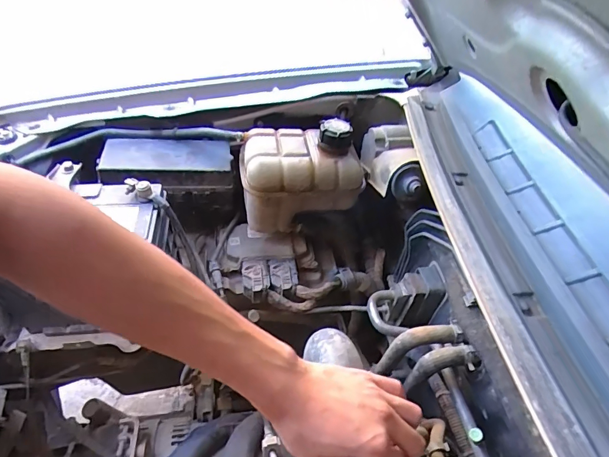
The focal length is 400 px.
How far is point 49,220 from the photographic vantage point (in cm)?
26.0

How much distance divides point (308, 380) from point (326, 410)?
29mm

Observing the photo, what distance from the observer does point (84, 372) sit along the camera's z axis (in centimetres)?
71.5

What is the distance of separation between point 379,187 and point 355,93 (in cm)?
20.2

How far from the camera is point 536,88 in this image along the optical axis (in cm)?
38.4

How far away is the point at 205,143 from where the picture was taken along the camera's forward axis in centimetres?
69.8

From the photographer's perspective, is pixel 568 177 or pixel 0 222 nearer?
pixel 0 222

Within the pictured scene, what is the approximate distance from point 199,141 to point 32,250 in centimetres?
46.0

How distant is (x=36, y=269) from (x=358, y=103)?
2.002 feet

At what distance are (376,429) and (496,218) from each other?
0.919ft

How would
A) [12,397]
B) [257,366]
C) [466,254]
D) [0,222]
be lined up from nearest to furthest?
[0,222], [257,366], [466,254], [12,397]

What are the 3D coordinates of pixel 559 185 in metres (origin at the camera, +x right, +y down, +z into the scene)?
(0.304, -0.051, 0.480)

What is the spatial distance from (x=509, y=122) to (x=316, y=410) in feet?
1.631

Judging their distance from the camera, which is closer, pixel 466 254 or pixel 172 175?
pixel 466 254

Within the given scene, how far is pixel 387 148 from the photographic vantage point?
0.679m

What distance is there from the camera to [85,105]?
66.5 cm

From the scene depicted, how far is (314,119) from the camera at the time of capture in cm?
73.7

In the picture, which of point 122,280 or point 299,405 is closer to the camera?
point 122,280

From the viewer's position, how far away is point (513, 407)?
1.470ft

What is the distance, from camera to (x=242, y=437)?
588mm

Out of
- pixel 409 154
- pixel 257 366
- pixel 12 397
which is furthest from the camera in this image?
pixel 12 397

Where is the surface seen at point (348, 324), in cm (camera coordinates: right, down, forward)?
(8.5, 18.6, 78.5)

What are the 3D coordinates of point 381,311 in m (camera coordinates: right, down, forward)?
(0.132, 0.141, 0.685)
